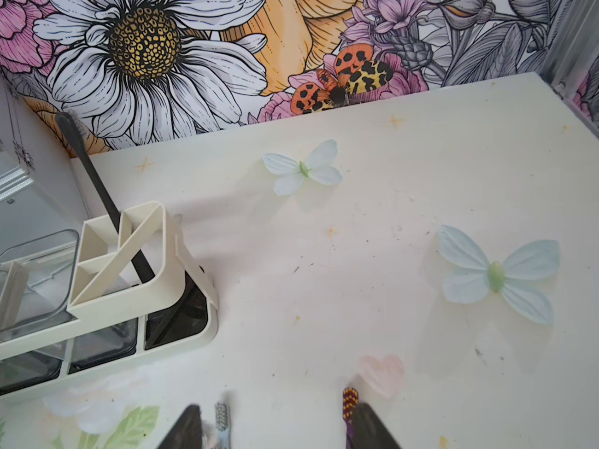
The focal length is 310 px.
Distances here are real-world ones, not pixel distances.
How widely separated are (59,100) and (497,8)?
630 millimetres

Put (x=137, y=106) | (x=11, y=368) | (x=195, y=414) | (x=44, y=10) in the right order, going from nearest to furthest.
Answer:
(x=195, y=414)
(x=11, y=368)
(x=44, y=10)
(x=137, y=106)

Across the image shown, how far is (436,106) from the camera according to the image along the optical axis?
46.2 cm

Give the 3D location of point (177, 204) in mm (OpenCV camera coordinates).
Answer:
(-167, -25, 411)

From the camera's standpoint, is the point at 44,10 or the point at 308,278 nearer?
the point at 308,278

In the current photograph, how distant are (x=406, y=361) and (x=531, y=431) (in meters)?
0.09

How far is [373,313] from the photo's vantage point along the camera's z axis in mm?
298

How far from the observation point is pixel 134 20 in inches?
15.35

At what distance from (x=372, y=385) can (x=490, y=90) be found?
419 millimetres

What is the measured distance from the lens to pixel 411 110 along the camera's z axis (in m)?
0.46

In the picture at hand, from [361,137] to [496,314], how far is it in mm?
260

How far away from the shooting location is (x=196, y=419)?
0.09 m

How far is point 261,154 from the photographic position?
0.45 meters

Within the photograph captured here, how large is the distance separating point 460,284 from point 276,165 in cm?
25.9

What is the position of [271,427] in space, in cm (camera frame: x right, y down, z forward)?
(-2.4, 15.8, 25.0)

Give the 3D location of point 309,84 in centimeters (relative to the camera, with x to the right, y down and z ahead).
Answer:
(1.3, -19.8, 48.4)

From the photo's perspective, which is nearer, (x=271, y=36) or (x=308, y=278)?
(x=308, y=278)

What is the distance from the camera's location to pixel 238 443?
0.24 metres

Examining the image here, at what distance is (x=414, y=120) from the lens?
45.1 cm

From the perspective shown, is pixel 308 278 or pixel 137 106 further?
pixel 137 106

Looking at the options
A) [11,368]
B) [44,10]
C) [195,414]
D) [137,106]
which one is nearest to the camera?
[195,414]

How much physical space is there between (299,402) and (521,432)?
6.52 inches

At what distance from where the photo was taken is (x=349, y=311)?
0.30 m
